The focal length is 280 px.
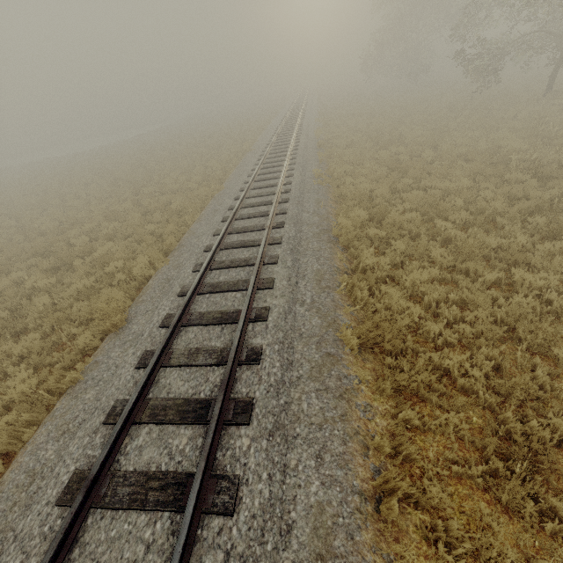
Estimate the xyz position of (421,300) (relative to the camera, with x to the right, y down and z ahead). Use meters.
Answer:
(3.29, 0.44, 6.59)

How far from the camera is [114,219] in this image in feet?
46.3

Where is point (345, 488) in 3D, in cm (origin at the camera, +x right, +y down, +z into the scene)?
(80, 260, 353)

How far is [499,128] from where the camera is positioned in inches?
604

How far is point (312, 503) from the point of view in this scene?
11.3ft

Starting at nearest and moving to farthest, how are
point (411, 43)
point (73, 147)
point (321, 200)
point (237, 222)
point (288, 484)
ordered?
point (288, 484), point (237, 222), point (321, 200), point (411, 43), point (73, 147)

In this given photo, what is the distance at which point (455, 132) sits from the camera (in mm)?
16016

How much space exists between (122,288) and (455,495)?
8.78m

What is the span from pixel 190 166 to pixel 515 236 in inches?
762

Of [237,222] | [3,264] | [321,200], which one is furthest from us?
[3,264]

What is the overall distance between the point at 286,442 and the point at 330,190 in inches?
413

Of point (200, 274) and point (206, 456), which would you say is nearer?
point (206, 456)

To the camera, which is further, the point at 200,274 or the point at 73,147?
the point at 73,147

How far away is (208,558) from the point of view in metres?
3.10

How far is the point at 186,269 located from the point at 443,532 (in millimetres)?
7576

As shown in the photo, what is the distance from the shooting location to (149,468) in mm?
3969

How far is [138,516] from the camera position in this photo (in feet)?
11.6

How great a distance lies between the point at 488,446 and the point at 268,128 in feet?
98.5

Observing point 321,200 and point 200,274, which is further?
point 321,200

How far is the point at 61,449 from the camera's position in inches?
181

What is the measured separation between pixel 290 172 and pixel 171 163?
13505 millimetres

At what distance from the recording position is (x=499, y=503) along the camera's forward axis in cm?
357
